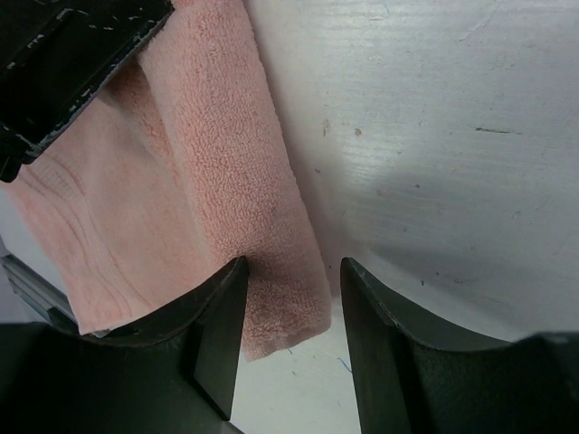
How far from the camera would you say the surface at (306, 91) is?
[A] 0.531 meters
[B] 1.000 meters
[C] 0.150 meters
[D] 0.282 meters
C
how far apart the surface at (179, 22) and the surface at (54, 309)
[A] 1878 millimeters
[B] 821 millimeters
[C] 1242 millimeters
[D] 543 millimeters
D
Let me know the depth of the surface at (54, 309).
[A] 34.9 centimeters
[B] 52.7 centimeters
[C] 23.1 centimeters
B
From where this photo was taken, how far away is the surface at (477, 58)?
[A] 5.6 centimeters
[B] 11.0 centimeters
B
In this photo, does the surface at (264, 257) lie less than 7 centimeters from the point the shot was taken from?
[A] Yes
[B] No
B
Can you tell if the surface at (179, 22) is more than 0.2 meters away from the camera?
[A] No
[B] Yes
A
